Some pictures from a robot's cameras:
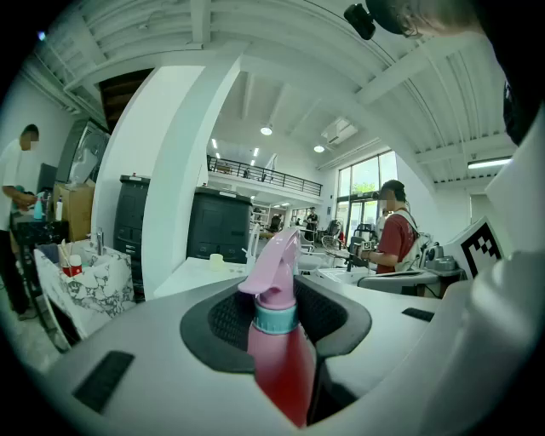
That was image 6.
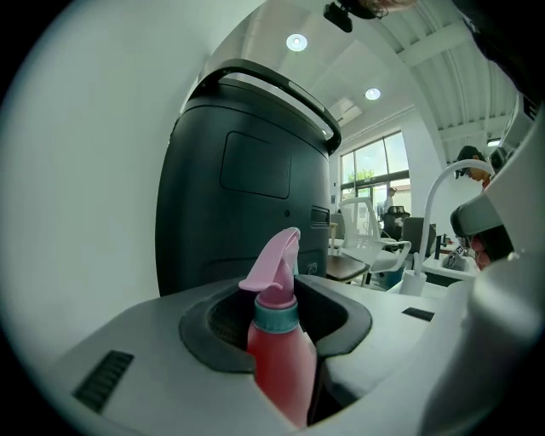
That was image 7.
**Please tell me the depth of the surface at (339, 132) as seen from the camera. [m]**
0.36

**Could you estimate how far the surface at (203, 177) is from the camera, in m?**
0.21

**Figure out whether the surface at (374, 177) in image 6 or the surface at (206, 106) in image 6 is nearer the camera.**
surface at (206, 106) in image 6

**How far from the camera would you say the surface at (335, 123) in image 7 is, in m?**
0.34

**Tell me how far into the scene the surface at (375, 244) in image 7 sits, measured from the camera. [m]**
0.80

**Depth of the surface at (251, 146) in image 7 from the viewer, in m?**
0.25

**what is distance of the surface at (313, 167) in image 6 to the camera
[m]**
7.22

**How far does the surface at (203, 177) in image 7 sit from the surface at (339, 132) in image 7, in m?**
0.44

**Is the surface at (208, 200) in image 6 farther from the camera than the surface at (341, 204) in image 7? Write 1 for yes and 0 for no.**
0

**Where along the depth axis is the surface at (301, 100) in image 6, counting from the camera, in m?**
4.22

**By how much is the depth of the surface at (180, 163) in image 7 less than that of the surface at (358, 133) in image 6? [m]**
4.49

